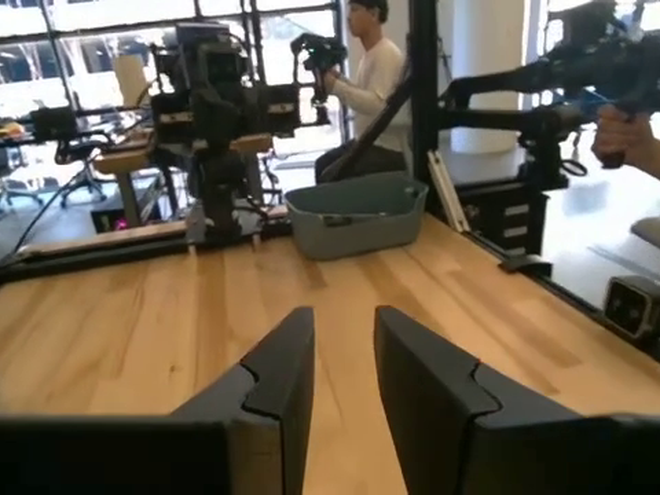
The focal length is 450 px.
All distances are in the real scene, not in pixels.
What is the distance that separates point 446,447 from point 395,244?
2.010 ft

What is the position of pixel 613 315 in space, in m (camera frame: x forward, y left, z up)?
(0.430, -0.266, -0.064)

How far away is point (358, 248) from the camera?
0.657 meters

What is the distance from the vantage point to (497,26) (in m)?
4.000

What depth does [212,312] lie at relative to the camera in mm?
542

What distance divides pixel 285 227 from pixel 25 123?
4.555 m

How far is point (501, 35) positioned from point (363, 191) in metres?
3.969

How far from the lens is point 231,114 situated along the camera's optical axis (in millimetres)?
547

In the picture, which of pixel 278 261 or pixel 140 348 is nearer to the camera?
pixel 140 348

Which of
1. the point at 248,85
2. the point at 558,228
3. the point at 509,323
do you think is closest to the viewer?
the point at 509,323

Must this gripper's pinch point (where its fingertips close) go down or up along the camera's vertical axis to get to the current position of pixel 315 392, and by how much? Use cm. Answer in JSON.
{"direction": "down", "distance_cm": 10.8}

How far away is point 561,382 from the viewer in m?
0.379

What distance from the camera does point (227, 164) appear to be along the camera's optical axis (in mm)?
714

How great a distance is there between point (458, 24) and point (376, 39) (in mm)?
2364

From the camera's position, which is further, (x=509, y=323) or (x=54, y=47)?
(x=54, y=47)

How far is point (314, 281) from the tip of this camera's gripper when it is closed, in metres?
0.490

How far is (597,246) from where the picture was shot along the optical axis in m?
2.591

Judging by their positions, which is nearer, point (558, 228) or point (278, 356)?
point (278, 356)

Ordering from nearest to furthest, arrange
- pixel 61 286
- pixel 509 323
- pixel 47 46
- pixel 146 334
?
pixel 509 323 → pixel 146 334 → pixel 61 286 → pixel 47 46

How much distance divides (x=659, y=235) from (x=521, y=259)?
1.247ft

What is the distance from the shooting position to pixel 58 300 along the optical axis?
61.5 centimetres

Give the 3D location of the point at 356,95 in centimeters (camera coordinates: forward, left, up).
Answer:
(229.2, -13.3, 77.6)

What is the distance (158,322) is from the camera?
1.743ft

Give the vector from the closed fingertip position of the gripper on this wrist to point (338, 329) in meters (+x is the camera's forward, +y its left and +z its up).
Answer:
(0.375, -0.005, -0.069)

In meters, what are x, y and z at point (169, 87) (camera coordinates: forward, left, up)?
(0.586, 0.215, 0.215)

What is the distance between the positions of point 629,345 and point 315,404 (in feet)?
0.949

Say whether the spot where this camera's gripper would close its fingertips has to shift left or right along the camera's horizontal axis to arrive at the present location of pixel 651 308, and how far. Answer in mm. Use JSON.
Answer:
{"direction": "right", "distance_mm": 271}
